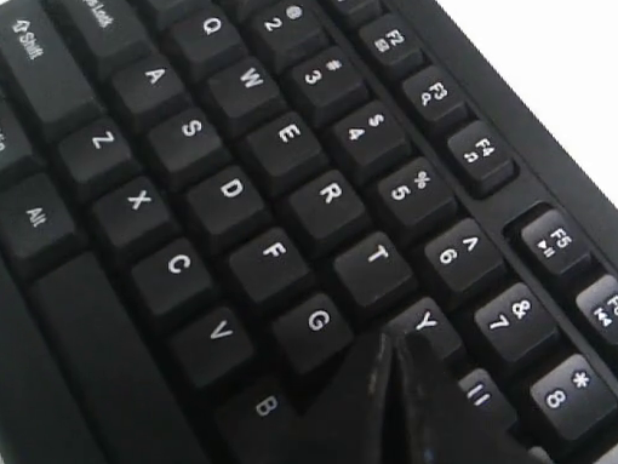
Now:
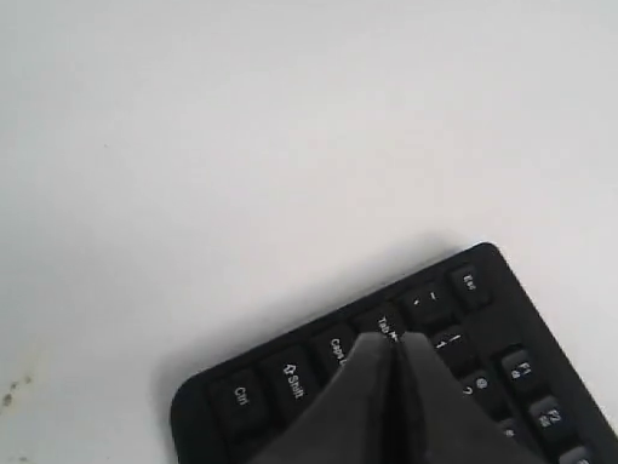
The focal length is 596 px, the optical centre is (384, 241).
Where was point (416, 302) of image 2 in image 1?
out of view
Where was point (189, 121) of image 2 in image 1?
out of view
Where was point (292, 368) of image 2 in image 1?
[29, 29]
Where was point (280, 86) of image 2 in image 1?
out of view
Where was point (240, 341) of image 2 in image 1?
out of view
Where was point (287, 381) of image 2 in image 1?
[22, 43]
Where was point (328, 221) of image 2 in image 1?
out of view
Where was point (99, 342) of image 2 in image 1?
out of view
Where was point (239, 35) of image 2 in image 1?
out of view
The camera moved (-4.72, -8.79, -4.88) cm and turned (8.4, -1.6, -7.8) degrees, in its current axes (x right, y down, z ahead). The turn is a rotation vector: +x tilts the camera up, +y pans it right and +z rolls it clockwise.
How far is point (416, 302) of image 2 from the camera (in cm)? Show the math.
Match in image 1: out of view, so can't triangulate
Depth ≈ 22.4 cm
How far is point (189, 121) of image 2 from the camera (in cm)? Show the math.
Match in image 1: out of view, so can't triangulate
Depth ≈ 27.6 cm
